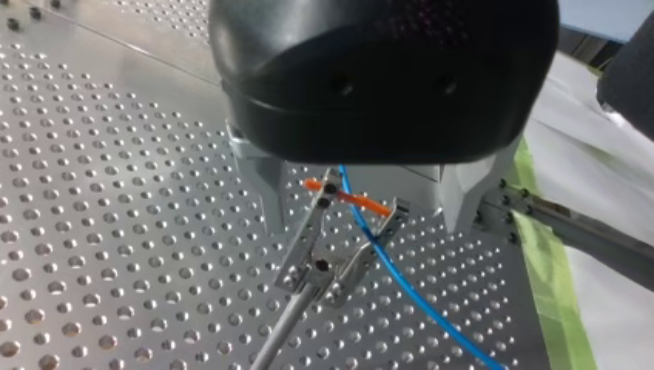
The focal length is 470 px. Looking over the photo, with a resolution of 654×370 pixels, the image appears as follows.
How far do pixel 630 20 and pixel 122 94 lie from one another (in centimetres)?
119.5

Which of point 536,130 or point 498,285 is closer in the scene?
point 498,285

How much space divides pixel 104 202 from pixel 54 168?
0.135 ft

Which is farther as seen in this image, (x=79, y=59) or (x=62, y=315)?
(x=79, y=59)

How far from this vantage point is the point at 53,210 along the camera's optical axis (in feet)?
0.987

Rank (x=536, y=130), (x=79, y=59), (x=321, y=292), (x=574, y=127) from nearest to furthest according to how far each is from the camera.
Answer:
(x=321, y=292) → (x=79, y=59) → (x=536, y=130) → (x=574, y=127)

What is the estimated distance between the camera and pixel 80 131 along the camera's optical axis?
353mm

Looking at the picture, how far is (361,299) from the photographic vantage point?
0.345 meters

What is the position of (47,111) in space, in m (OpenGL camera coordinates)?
(-0.215, 0.066, -0.354)

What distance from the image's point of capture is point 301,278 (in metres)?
0.191

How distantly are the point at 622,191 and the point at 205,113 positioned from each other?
0.587 meters

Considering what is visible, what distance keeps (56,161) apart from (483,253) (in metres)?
0.359

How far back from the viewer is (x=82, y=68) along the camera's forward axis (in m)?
0.403

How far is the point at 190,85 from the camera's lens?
445mm

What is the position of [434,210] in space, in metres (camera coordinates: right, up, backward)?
(0.099, -0.010, -0.457)

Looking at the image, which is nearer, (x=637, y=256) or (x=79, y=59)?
(x=79, y=59)

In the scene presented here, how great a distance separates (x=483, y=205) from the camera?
1.622ft

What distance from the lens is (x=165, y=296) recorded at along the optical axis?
0.289 m

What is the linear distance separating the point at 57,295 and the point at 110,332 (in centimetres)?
3.7

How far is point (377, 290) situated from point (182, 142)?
19.8 cm

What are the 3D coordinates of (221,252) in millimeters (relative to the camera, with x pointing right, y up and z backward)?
(-77, -36, -326)

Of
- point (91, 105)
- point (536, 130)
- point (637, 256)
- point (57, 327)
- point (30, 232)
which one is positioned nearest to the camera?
point (57, 327)

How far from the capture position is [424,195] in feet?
1.535
